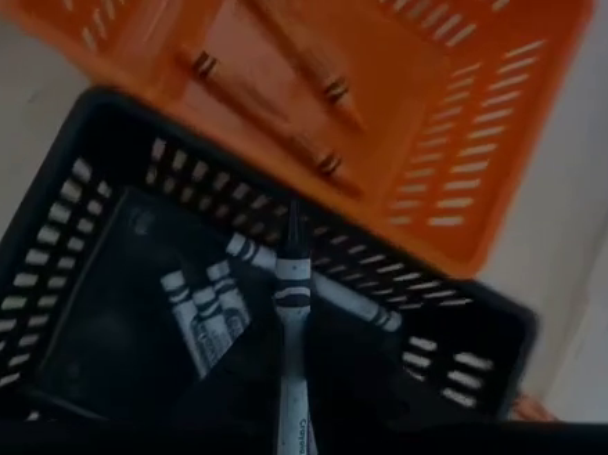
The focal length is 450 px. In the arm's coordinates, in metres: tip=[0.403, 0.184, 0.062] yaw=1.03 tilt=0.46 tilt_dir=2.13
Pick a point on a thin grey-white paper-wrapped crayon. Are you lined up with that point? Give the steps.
Thin grey-white paper-wrapped crayon: at (236, 311)
Spot straight below the gripper: (243, 308)
Offset right in the picture ≈ -0.003 m
Offset up in the picture ≈ -0.001 m
Picture right, in the arm's axes = (cos(yaw), sin(yaw)) = (cos(1.03), sin(1.03)) = (0.515, 0.857)
Picture up, in the arm's axes = (-sin(yaw), cos(yaw)) = (-0.857, 0.515)
Move = offset right × picture right + offset up × picture up = -0.003 × (0.515, 0.857) + (-0.001) × (-0.857, 0.515) = (-0.001, -0.003) m
New position = tip + move = (0.403, 0.184) + (-0.001, -0.003) = (0.402, 0.181) m
Length of the move = √((-0.001)² + (-0.003)²) = 0.003 m
Lined up (within 0.02 m)? 0.003 < 0.02, so yes
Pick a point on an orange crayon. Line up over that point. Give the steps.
Orange crayon: at (223, 80)
Spot straight below the gripper: (243, 308)
Offset right in the picture ≈ -0.007 m
Offset up in the picture ≈ 0.084 m
Picture right, in the arm's axes = (cos(yaw), sin(yaw)) = (cos(1.03), sin(1.03)) = (0.515, 0.857)
Picture up, in the arm's axes = (-sin(yaw), cos(yaw)) = (-0.857, 0.515)
Move = offset right × picture right + offset up × picture up = -0.007 × (0.515, 0.857) + 0.084 × (-0.857, 0.515) = (-0.076, 0.037) m
New position = tip + move = (0.403, 0.184) + (-0.076, 0.037) = (0.327, 0.221) m
Length of the move = √((-0.076)² + 0.037²) = 0.085 m
Lined up before moving (within 0.02 m)? 0.085 ≥ 0.02, so no
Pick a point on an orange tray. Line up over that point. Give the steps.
Orange tray: at (452, 64)
Spot straight below the gripper: (243, 308)
Offset right in the picture ≈ 0.091 m
Offset up in the picture ≈ 0.103 m
Picture right, in the arm's axes = (cos(yaw), sin(yaw)) = (cos(1.03), sin(1.03)) = (0.515, 0.857)
Picture up, in the arm's axes = (-sin(yaw), cos(yaw)) = (-0.857, 0.515)
Move = offset right × picture right + offset up × picture up = 0.091 × (0.515, 0.857) + 0.103 × (-0.857, 0.515) = (-0.041, 0.131) m
New position = tip + move = (0.403, 0.184) + (-0.041, 0.131) = (0.362, 0.315) m
Length of the move = √((-0.041)² + 0.131²) = 0.137 m
Lined up before moving (within 0.02 m)? 0.137 ≥ 0.02, so no
